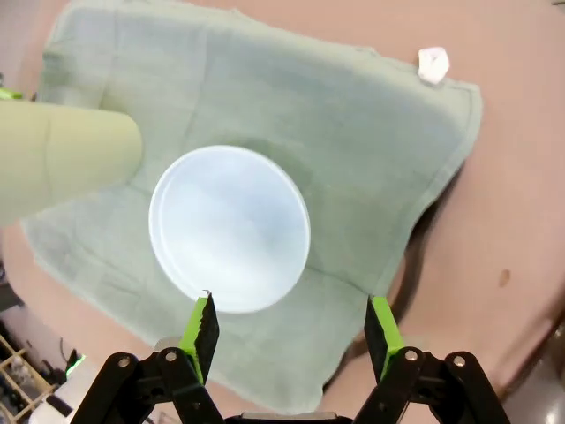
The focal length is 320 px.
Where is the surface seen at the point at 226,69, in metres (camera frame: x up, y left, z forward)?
(0.117, 0.038, 0.228)

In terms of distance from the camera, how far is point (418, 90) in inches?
7.14

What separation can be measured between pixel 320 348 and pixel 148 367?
200 millimetres

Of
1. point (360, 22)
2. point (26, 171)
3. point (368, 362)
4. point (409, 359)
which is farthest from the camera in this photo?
point (368, 362)

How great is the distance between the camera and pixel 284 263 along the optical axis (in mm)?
229

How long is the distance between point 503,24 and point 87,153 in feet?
1.026

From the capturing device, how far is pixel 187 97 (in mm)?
246

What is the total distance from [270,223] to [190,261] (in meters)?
0.075

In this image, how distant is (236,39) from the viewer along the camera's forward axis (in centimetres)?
21.4

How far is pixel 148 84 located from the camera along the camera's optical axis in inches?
10.02

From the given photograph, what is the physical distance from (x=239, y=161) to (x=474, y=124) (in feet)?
0.531

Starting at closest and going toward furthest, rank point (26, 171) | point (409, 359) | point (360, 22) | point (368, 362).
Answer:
point (409, 359)
point (26, 171)
point (360, 22)
point (368, 362)

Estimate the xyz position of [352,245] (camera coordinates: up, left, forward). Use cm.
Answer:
(-1.7, -5.6, 23.0)

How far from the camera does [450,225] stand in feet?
0.671

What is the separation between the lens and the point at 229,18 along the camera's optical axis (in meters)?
0.214

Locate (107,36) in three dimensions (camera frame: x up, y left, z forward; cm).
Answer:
(18.6, 16.9, 25.5)

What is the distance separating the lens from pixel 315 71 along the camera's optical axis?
0.202 meters

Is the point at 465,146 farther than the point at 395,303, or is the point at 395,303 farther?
the point at 395,303

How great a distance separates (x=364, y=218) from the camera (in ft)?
0.732

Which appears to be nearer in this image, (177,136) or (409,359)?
(409,359)

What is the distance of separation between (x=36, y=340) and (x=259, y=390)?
265.4 centimetres

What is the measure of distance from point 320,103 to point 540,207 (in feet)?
0.584

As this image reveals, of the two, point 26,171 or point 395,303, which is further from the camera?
point 395,303
